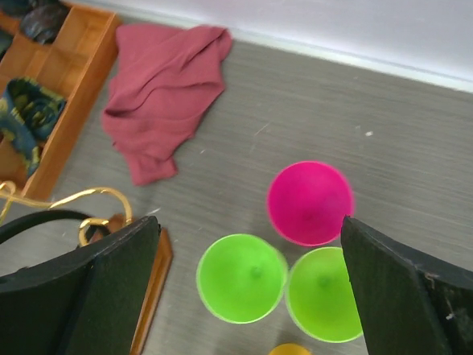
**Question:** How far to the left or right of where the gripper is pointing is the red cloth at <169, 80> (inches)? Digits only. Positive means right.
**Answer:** -5.4

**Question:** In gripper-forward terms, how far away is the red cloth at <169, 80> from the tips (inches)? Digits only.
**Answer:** 15.1

